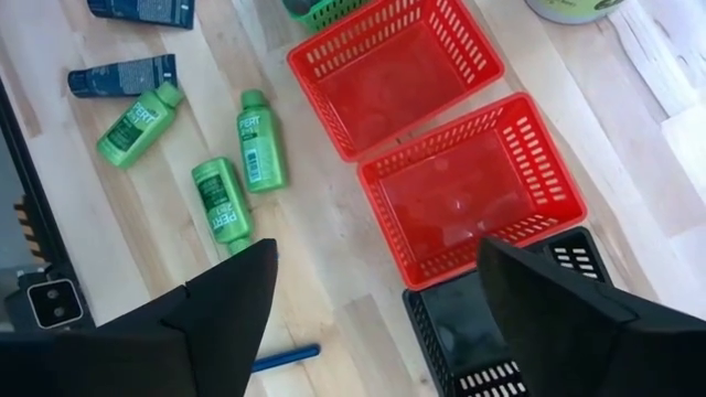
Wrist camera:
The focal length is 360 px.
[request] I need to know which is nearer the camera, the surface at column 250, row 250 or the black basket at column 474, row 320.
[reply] The surface at column 250, row 250.
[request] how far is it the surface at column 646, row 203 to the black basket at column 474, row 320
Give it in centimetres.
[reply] 19.0 centimeters.
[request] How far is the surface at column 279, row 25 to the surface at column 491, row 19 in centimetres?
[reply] 21.4 centimeters.
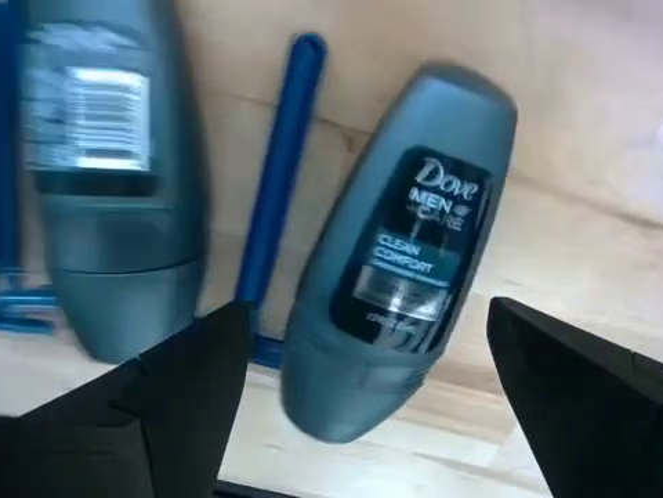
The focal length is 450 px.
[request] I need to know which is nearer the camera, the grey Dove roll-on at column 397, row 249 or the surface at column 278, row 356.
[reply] The grey Dove roll-on at column 397, row 249.
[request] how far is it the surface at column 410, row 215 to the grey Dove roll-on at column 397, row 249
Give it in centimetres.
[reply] 0.9 centimeters.
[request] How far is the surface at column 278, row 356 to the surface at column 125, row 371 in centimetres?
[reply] 10.4 centimeters.
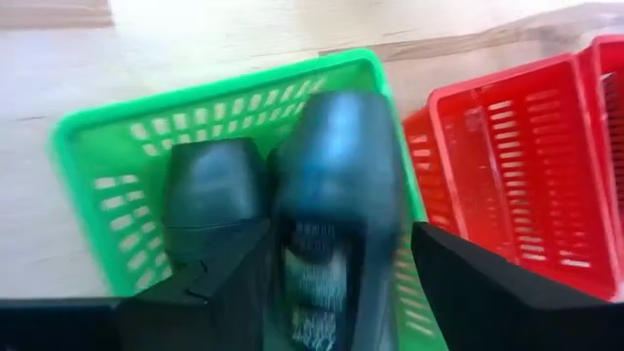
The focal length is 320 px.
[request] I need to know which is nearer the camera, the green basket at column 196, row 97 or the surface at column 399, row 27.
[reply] The green basket at column 196, row 97.
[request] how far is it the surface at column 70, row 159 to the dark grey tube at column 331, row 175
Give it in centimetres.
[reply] 7.6 centimeters.
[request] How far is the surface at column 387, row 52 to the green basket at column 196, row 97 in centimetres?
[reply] 13.7 centimeters.
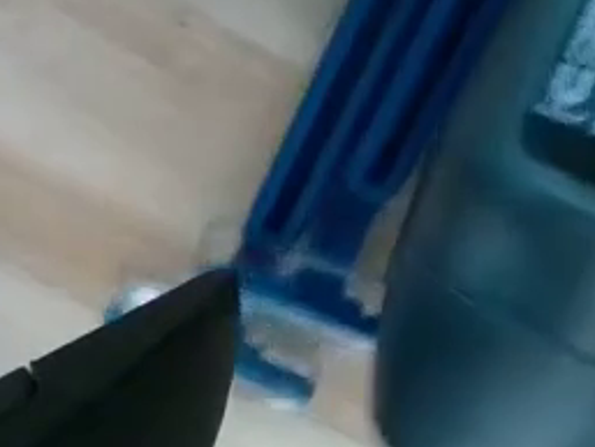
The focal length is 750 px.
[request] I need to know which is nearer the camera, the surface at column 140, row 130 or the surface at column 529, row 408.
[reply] The surface at column 529, row 408.
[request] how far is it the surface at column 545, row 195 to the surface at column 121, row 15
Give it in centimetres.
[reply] 8.3 centimeters.
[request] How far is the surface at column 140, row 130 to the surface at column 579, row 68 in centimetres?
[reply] 8.8 centimeters.
